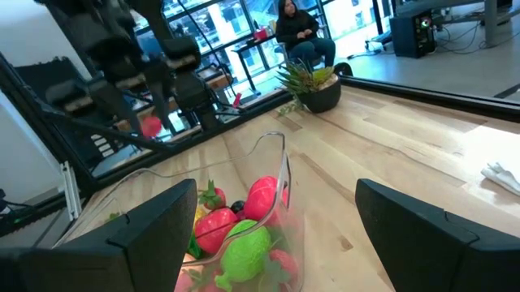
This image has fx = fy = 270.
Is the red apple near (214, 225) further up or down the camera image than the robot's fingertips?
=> down
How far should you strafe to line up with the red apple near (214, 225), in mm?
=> 61 mm left
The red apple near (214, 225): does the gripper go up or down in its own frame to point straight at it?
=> down
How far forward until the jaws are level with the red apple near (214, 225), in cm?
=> about 15.3 cm
